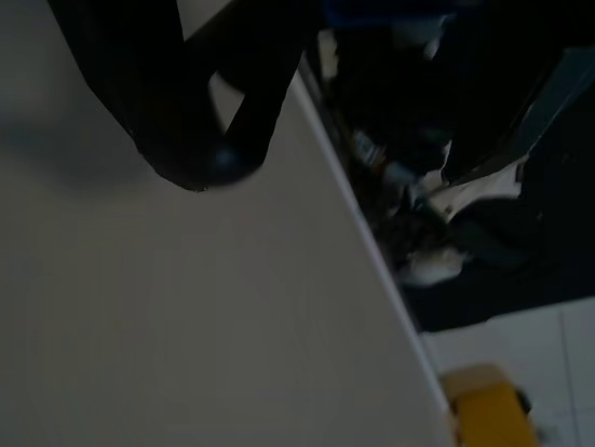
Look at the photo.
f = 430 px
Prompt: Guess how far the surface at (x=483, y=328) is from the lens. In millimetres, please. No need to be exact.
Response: 973 millimetres.

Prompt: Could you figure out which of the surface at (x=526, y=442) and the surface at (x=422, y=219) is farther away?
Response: The surface at (x=526, y=442).

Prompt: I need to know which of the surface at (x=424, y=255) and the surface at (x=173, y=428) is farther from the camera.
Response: The surface at (x=424, y=255).

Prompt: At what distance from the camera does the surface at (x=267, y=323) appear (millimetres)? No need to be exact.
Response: 326 millimetres.

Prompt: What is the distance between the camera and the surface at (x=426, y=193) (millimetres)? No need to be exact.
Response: 777 millimetres.

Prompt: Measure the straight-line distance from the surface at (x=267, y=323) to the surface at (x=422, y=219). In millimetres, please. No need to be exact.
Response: 541 millimetres.

